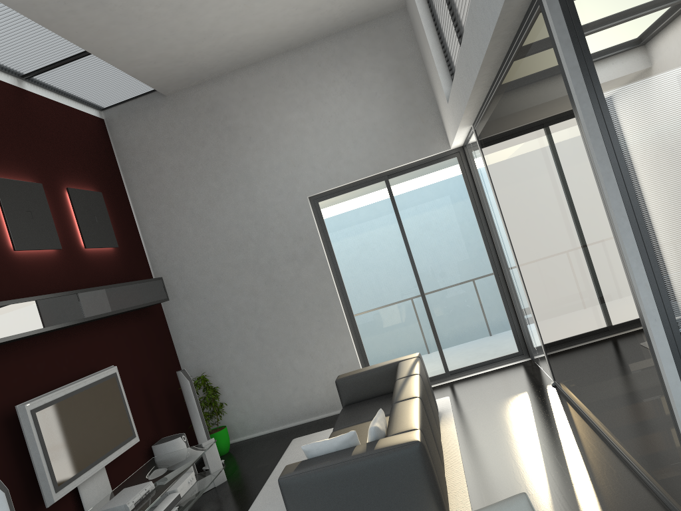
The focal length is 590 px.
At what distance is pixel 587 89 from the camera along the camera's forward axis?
2574 millimetres

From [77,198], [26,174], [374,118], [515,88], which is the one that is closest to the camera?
[515,88]

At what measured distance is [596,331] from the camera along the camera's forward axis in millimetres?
3542

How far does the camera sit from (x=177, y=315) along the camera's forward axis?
7631mm

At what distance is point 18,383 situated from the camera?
478 cm

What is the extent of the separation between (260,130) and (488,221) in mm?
3038

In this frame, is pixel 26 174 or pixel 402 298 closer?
pixel 26 174

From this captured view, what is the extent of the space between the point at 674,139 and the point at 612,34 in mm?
525

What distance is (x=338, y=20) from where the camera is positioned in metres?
6.91

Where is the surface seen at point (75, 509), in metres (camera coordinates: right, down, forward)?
(-2.23, 2.14, 4.97)

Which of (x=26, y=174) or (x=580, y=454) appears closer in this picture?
(x=580, y=454)

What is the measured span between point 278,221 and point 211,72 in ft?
6.59

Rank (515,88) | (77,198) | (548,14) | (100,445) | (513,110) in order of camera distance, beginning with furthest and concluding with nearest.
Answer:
1. (77,198)
2. (100,445)
3. (513,110)
4. (515,88)
5. (548,14)

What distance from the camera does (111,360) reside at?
6152 mm

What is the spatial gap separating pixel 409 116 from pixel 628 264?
491 centimetres

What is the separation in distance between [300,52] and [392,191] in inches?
81.6

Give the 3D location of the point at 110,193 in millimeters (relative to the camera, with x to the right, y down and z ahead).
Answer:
(-2825, -765, 7252)

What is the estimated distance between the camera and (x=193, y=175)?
755cm

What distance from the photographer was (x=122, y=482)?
569cm

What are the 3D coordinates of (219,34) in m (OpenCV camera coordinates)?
(-1.29, -2.36, 6.29)

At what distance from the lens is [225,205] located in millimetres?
7507

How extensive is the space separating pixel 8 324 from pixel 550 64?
13.5 ft

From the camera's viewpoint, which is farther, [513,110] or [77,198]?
[77,198]
